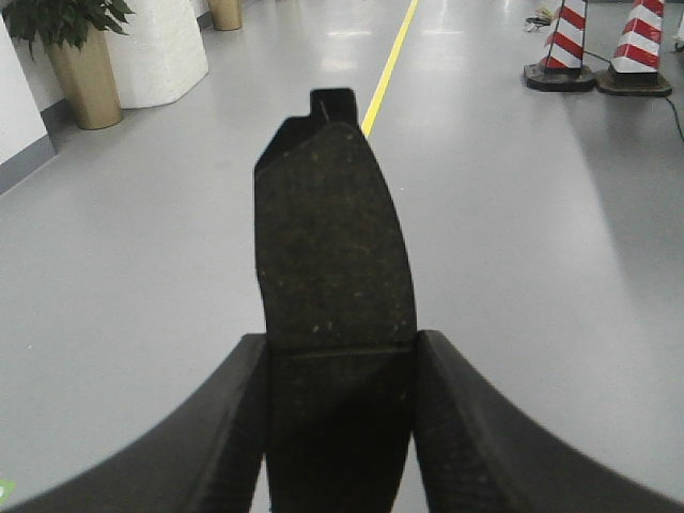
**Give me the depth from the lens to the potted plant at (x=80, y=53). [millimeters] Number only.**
2660

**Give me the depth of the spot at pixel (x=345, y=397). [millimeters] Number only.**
118

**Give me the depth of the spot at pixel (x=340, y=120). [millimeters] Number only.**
123

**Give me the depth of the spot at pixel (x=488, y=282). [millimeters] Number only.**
1708

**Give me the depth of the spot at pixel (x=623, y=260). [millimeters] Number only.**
1780

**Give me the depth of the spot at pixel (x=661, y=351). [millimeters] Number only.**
1451

